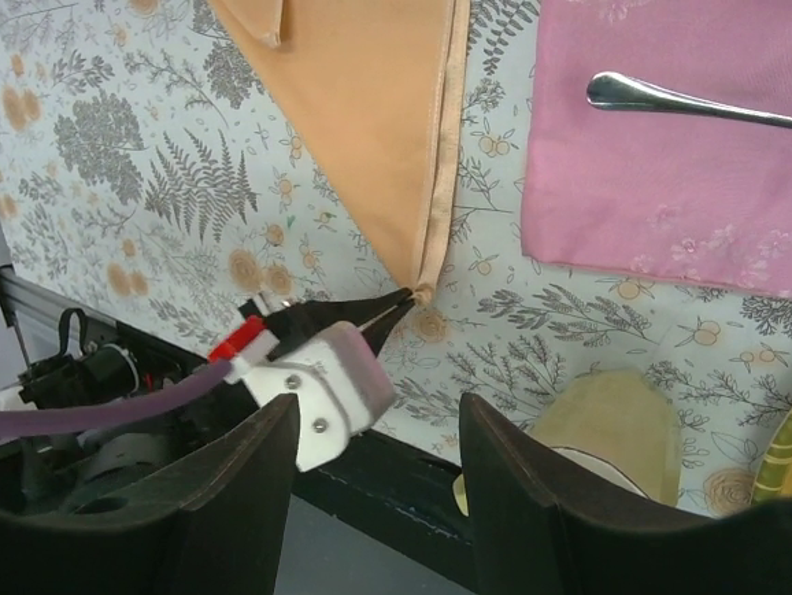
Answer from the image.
(1) Is the tool tip left of the triangular peach-orange cloth napkin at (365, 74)?
Solution: no
(2) Distance between end-effector fingertips and the pink placemat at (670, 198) (centimetres)?
Solution: Around 21.5 cm, I'd say.
(3) How far ahead along the tool axis is the triangular peach-orange cloth napkin from the TCP (centimetres)?
Solution: Close to 27.0 cm.
